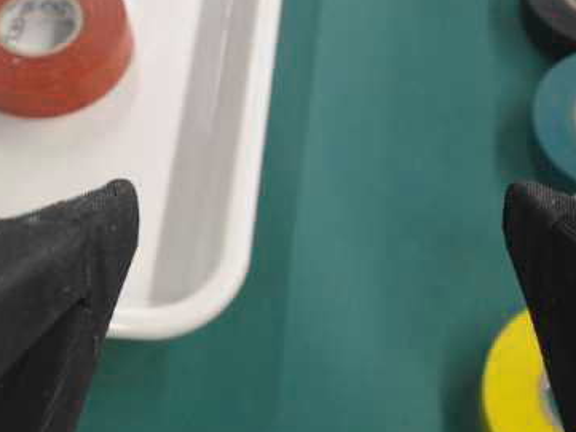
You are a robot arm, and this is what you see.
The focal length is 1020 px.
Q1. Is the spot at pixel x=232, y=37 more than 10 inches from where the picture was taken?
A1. yes

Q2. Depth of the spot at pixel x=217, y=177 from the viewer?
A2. 0.392 meters

